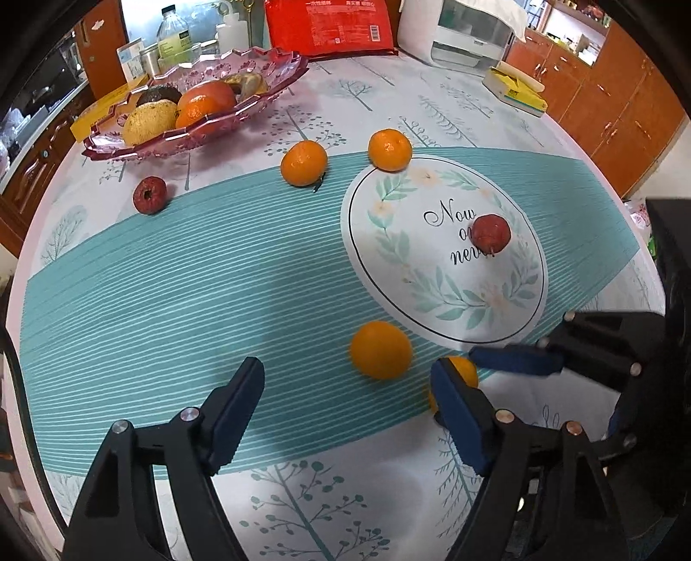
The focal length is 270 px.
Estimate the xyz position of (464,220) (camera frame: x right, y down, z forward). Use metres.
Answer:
(0.108, -0.065, 0.215)

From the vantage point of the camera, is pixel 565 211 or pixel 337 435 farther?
pixel 565 211

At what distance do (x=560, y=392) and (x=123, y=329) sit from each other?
0.355 meters

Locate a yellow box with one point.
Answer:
(513, 90)

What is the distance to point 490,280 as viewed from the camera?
192mm

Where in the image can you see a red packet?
[328,26]

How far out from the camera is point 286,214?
0.200 metres

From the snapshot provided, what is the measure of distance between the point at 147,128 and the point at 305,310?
247 millimetres

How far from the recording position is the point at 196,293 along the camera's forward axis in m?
0.167

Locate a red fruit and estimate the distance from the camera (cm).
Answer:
[149, 195], 17.3 cm

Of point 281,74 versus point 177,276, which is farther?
point 281,74

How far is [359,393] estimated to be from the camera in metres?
0.151

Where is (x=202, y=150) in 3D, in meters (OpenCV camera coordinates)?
(-0.155, -0.156, 0.231)

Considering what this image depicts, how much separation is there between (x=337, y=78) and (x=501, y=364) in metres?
0.444

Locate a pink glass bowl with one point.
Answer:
(103,146)

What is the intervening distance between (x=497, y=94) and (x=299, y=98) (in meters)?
0.446

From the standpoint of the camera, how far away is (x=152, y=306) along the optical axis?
159 mm

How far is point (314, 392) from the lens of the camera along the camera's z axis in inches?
5.89

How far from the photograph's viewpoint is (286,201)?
0.205m

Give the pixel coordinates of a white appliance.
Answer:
(467, 30)

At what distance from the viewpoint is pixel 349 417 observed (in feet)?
0.476

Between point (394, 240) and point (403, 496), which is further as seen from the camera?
point (394, 240)
